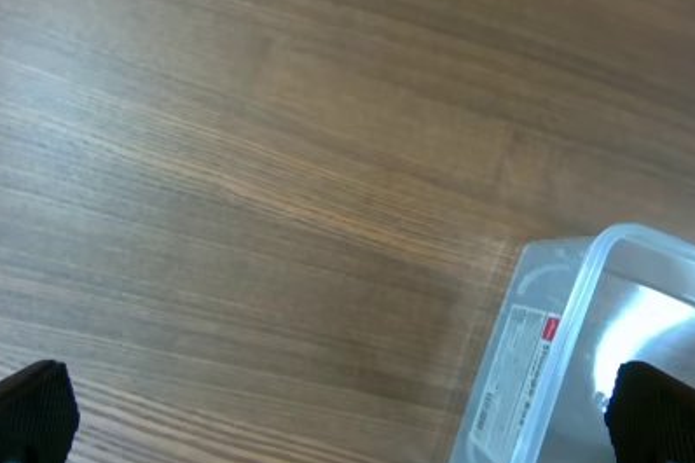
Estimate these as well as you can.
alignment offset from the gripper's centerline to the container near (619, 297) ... right: 17.6 cm, down: 15.0 cm
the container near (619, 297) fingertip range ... 32.4 cm
